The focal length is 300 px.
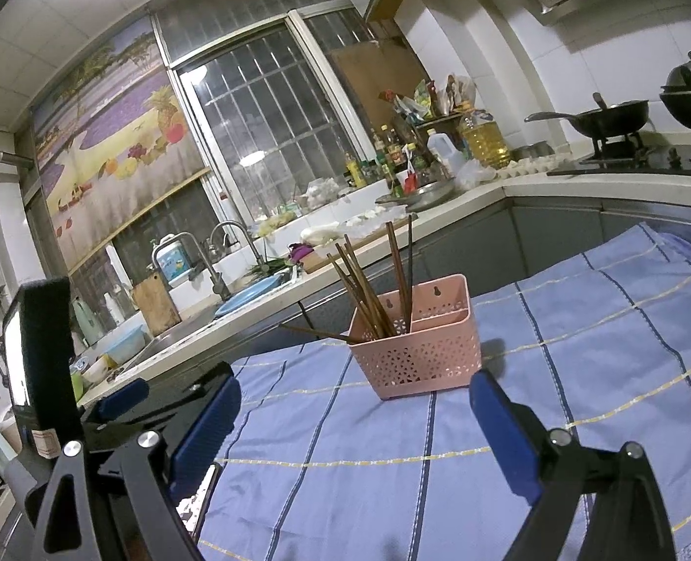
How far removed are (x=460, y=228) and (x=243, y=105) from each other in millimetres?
1304

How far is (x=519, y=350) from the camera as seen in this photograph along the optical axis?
0.364m

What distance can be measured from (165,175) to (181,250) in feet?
1.292

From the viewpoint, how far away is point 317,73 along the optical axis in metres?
1.290

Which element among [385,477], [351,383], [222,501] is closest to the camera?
[385,477]

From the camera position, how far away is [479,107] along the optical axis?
42.30 inches

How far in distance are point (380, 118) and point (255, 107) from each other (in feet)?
2.200

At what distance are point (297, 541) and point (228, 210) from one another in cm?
133.8

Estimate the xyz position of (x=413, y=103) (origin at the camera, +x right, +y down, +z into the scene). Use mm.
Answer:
(284, -768, 1127)

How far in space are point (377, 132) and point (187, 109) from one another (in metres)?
0.969

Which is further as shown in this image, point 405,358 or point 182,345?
point 182,345

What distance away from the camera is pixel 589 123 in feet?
1.754

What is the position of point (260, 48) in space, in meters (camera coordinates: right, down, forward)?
(-0.493, -1.331, 1.312)

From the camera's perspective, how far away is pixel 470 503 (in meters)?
0.210

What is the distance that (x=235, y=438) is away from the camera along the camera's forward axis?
0.444 metres

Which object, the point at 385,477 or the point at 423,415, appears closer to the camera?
the point at 385,477

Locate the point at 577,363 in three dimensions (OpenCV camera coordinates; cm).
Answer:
(28.2, 9.8, 27.9)

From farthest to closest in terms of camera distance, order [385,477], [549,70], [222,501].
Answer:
[549,70], [222,501], [385,477]

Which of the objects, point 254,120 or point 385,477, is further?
point 254,120

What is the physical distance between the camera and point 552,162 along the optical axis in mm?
773

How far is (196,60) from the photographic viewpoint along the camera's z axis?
1185 millimetres

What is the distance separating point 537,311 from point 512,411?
1.403 ft

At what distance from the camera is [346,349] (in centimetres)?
58.3
